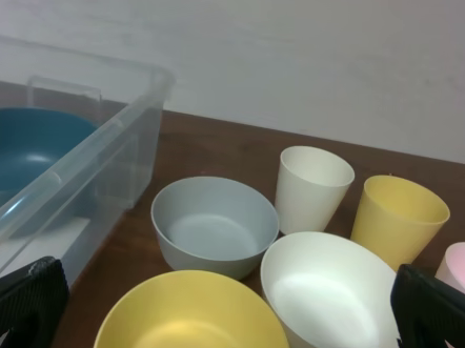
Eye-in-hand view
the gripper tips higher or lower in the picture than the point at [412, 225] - Lower.
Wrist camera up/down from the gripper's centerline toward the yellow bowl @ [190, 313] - Down.
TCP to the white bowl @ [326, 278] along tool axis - 17.5cm.
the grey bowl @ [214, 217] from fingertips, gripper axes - Left: 1.3cm, then down: 14.0cm, then forward: 25.0cm.
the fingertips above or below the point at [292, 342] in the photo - Above.
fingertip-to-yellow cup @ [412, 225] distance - 25.5cm.
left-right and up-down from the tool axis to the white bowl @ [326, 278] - Right: 9.5cm, then down: 15.8cm.
